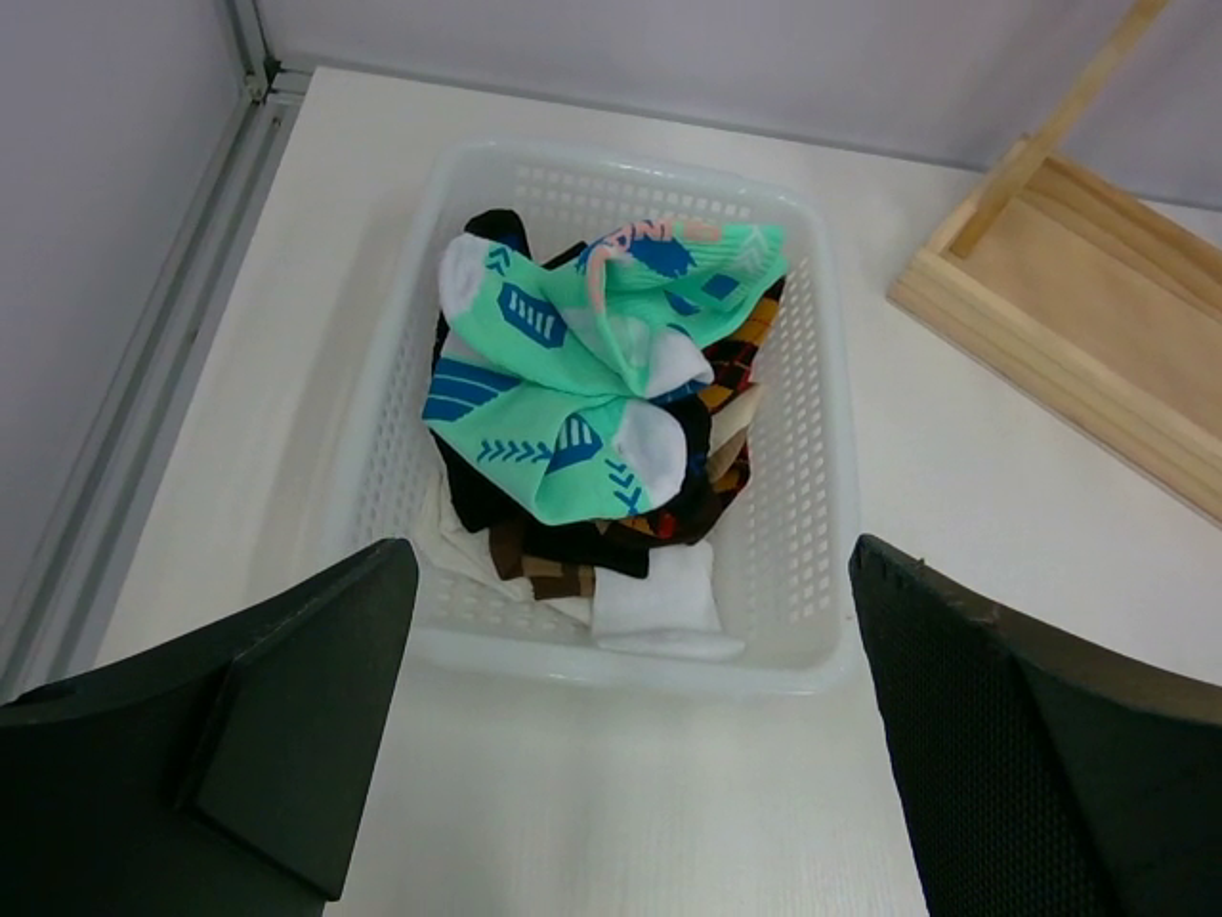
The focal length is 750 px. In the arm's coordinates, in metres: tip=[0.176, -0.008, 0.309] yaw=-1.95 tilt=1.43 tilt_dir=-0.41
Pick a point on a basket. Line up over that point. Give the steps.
Basket: at (802, 652)
Going straight down, the gripper lands at: (538, 784)
Offset right in the picture: about 0.126 m
Offset up in the picture: about 0.054 m
Picture right, in the arm's axes = (cos(yaw), sin(yaw)) = (cos(-1.95), sin(-1.95)) = (-0.370, -0.929)
Picture up, in the arm's axes = (-sin(yaw), cos(yaw)) = (0.929, -0.370)
Move = offset right * picture right + offset up * picture up = 0.126 * (-0.370, -0.929) + 0.054 * (0.929, -0.370) = (0.004, -0.137) m
Target = tip + move = (0.176, -0.008) + (0.004, -0.137) = (0.180, -0.145) m
Length of the move = sqrt(0.004^2 + (-0.137)^2) = 0.137 m
Lined up before the move (within 0.02 m)? 0.137 >= 0.02, so no
